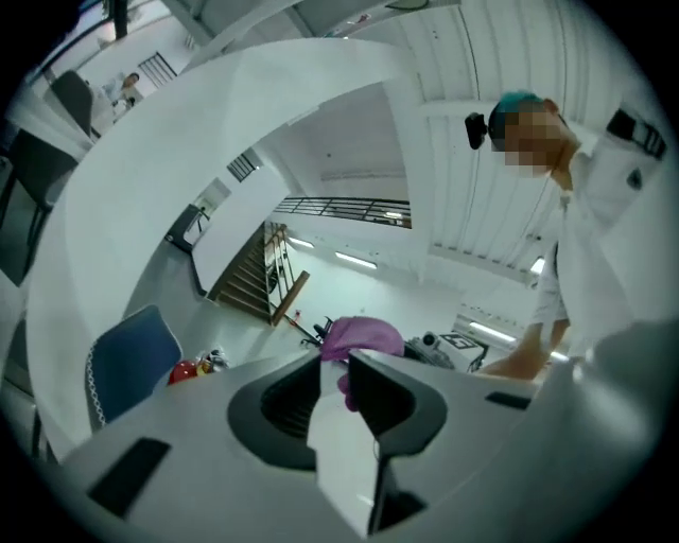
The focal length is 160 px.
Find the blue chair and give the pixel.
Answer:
(127, 361)

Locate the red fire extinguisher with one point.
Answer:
(184,371)

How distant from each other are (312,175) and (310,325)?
5.04m

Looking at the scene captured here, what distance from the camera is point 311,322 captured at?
3.71m

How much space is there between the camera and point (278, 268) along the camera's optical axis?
12.214ft

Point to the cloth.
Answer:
[363, 335]

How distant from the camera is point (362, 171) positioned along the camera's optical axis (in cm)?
446.5

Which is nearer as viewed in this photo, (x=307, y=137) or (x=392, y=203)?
(x=392, y=203)

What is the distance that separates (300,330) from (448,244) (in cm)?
350.3

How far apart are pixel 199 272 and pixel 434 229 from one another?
3.68 metres

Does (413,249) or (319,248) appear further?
(319,248)

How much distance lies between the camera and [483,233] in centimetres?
157.9

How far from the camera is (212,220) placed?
306.7cm

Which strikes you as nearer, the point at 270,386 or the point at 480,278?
the point at 270,386

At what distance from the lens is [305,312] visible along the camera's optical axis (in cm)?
389.6

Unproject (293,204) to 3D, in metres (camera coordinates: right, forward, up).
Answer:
(-1.439, 5.014, 2.258)

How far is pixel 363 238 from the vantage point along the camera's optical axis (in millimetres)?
3050

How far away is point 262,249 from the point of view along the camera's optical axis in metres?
4.04

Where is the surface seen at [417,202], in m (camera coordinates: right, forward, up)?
(0.974, 1.725, 0.843)

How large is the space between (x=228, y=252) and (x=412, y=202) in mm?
2560
